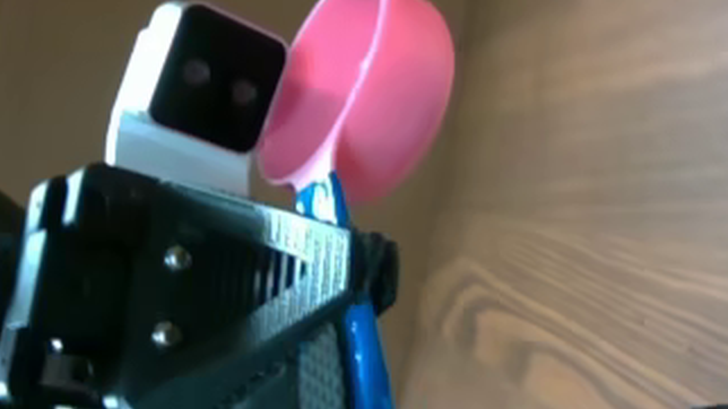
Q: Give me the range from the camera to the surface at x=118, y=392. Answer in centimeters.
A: 20 cm.
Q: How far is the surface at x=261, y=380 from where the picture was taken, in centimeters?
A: 19 cm.
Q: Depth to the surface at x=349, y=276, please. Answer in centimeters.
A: 17 cm.
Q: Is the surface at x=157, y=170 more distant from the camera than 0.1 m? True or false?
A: True.
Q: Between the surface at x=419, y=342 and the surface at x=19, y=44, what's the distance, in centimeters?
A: 63 cm.
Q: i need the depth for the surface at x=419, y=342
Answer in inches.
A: 39 in.
